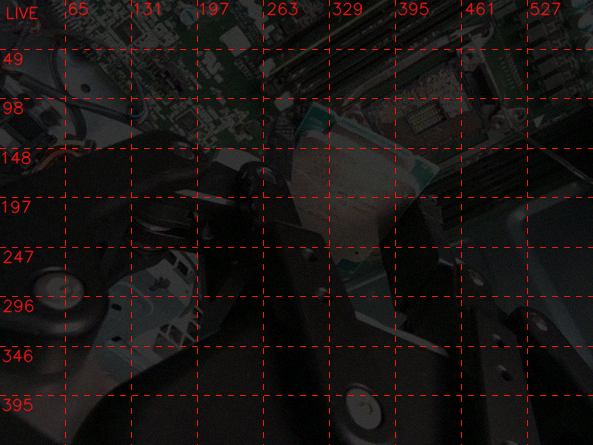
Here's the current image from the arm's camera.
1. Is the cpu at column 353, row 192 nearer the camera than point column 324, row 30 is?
Yes
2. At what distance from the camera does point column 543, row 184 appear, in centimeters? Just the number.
29.1
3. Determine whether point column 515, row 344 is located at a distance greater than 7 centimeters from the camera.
Yes
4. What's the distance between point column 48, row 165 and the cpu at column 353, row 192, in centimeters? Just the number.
16.6
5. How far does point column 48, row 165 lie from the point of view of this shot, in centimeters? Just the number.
23.1
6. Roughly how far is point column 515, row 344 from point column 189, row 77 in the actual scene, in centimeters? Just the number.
22.6
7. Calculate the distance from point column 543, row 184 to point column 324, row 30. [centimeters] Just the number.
17.3
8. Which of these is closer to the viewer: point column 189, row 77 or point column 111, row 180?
point column 111, row 180
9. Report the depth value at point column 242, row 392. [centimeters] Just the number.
6.6
